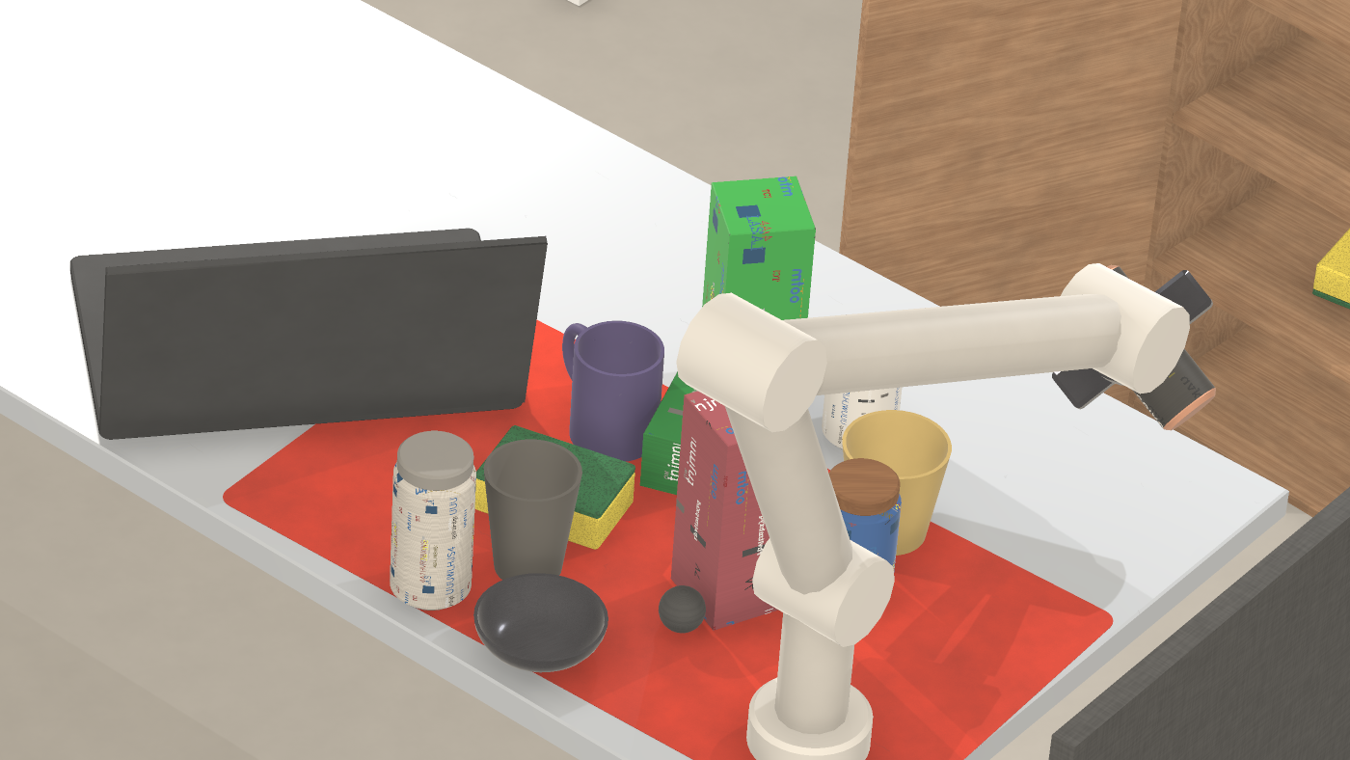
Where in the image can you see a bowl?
(540, 621)

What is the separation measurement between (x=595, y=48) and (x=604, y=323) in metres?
1.602

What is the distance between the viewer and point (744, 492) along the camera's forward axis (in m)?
4.389

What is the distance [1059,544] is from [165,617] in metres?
1.158

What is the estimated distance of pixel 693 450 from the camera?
4407 millimetres

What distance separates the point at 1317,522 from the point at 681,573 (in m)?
0.560

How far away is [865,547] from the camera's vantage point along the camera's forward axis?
4449mm

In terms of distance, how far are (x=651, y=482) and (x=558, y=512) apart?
17.1cm

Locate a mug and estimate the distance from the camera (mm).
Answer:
(612, 385), 4575 mm

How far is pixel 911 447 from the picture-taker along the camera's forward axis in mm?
4563

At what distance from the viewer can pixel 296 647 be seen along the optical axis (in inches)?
211.94

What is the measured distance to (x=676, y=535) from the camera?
4.480 m

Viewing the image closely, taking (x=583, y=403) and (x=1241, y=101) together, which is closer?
(x=583, y=403)

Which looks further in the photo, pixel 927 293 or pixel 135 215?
pixel 927 293

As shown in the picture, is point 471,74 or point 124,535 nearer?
point 471,74

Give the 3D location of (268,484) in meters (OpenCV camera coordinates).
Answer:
(-0.330, 0.085, 4.577)

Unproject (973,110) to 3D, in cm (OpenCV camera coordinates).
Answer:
(28.6, -25.8, 540.5)

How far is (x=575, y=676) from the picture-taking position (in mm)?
4414

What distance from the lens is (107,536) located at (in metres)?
5.496
